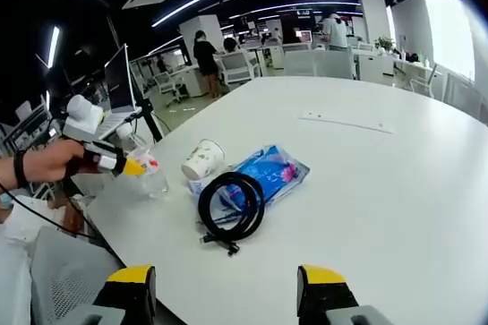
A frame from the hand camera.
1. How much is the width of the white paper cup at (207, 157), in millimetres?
about 59 mm
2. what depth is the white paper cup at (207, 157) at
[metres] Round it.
about 0.39 m
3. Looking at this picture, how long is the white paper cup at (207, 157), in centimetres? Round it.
about 10 cm
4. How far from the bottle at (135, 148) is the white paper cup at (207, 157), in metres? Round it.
about 0.15 m
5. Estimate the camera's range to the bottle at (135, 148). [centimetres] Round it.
about 36 cm
